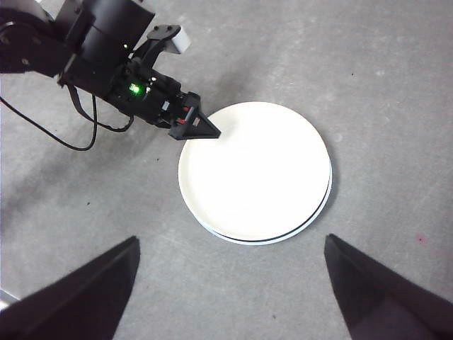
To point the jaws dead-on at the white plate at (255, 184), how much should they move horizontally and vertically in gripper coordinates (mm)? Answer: Move the gripper 33 mm to the right and 110 mm down.
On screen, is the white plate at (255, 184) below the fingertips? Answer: No.
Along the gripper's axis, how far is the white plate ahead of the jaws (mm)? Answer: 305 mm along the approach axis.
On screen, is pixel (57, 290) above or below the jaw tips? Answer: In the 2D image, pixel (57, 290) is below the jaw tips.
